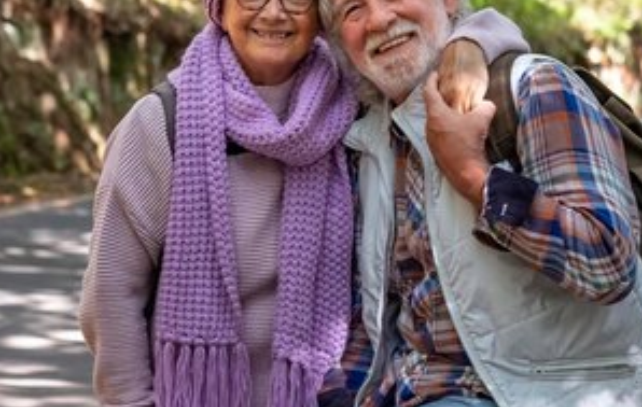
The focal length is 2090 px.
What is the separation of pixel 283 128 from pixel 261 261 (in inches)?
11.7

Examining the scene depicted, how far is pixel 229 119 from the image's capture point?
14.4 ft

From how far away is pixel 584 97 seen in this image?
163 inches

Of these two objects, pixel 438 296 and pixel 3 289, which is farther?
pixel 3 289

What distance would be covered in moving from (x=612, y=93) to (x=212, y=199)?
2.83ft

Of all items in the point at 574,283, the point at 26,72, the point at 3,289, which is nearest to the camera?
the point at 574,283

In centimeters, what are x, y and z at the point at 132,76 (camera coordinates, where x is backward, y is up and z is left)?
(-3278, 200, 297)

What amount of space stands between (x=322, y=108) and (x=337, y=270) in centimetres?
34

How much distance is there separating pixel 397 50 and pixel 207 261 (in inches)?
23.3

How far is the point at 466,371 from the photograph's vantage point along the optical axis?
13.6 ft

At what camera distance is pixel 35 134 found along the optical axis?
29.2 m

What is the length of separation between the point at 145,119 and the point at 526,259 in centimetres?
96

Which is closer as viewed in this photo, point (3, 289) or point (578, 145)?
point (578, 145)

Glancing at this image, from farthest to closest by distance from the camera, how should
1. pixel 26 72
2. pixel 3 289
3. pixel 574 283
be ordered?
pixel 26 72
pixel 3 289
pixel 574 283

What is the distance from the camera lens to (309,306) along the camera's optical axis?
440cm

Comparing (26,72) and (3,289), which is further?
(26,72)

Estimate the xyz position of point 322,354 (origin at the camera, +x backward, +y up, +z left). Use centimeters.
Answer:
(-439, -32, 0)

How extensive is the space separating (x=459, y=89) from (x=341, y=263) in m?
0.50

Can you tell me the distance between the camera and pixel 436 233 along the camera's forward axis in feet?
13.5

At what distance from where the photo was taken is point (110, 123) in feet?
105

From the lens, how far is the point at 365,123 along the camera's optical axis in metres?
4.45

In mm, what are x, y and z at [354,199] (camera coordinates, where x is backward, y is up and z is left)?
(-4492, 9, -71)

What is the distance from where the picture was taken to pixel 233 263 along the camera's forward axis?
4.40 meters
